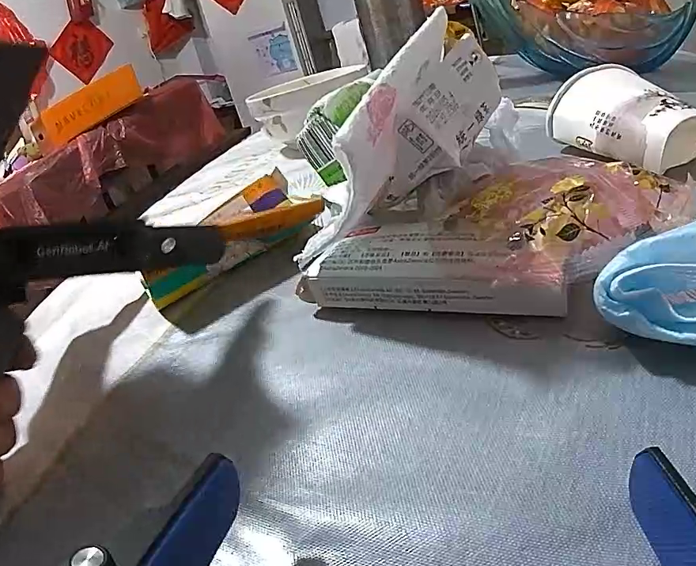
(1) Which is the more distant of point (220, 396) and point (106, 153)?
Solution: Point (106, 153)
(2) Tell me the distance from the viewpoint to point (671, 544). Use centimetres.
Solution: About 6.6 cm
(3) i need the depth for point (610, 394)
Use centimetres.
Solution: About 11.2 cm
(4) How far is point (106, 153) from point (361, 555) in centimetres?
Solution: About 168.3 cm
